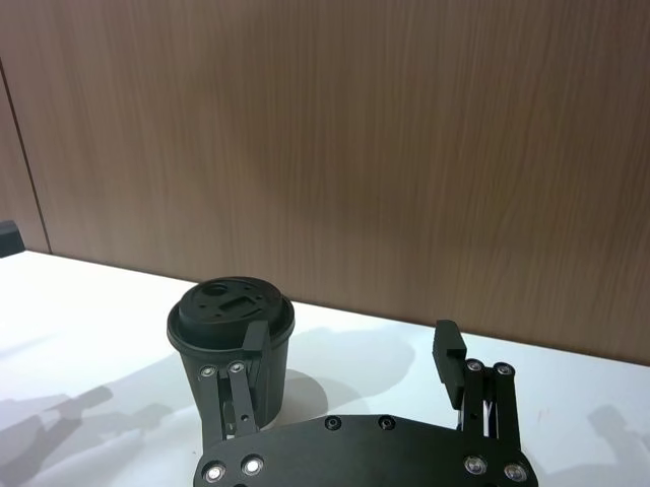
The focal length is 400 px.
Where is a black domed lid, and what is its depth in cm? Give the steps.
Location: (213, 315)
Edges: (174, 325), (285, 299)
Apparent size = √((285 − 174)² + (325 − 299)²) = 114 px
Real size ≈ 7.8 cm
Distance = focal length × real size / apparent size = 400 × 7.8 / 114 = 27.4 cm
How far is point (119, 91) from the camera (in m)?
0.467
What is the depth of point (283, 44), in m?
0.386
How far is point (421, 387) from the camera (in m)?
0.356
